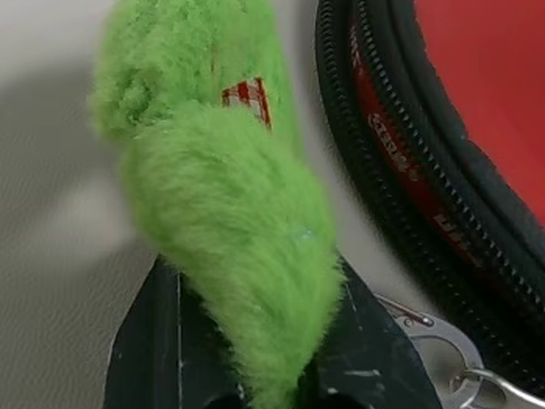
### How far is the green pull charm near column 217, row 169 from the spot at column 389, row 194? Answer in a sentence.
distance from the green pull charm near column 217, row 169 to the spot at column 389, row 194 is roughly 6.3 cm

### Estimate the camera's range to the spot at column 272, row 361. Answer in a sentence.
The estimated depth of the spot at column 272, row 361 from the camera is 6.2 cm.

### Determine whether the spot at column 377, row 160 is located at a distance greater than 5.3 cm from the camera. Reply YES or NO.
YES.

### Measure how far the spot at column 272, row 361 and the spot at column 358, row 77 are from each other. Answer in a sentence.
The 3D distance between the spot at column 272, row 361 and the spot at column 358, row 77 comes to 7.7 cm.

### Along the optical axis, what's the offset from the spot at column 202, row 116 to the spot at column 389, row 194? Answer in a sentence.
In this image, the spot at column 389, row 194 is behind the spot at column 202, row 116 by roughly 5.4 cm.

### the depth at the green pull charm near column 217, row 169? Answer in a sentence.
Measured from the camera, the green pull charm near column 217, row 169 is 6.3 cm away.

